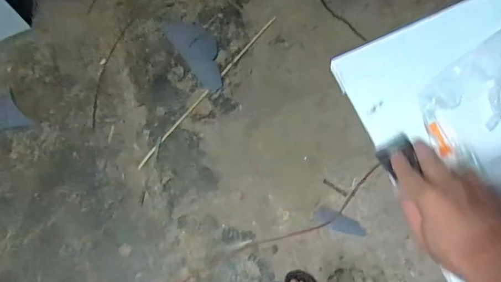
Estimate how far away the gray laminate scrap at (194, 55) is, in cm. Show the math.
Endpoints: (168, 22), (217, 90)
Actual size ≈ 32.8 cm
Size in pixels = √((217 - 168)² + (90 - 22)²) = 84 px
Focal length ≈ 380 px
Depth = focal length · actual size / size in pixels = 380 · 32.8 / 84 = 148.4 cm
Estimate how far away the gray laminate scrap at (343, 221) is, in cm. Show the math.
Endpoints: (315, 212), (367, 235)
Actual size ≈ 18.9 cm
Size in pixels = √((367 - 315)² + (235 - 212)²) = 57 px
Depth = focal length · actual size / size in pixels = 380 · 18.9 / 57 = 126.0 cm
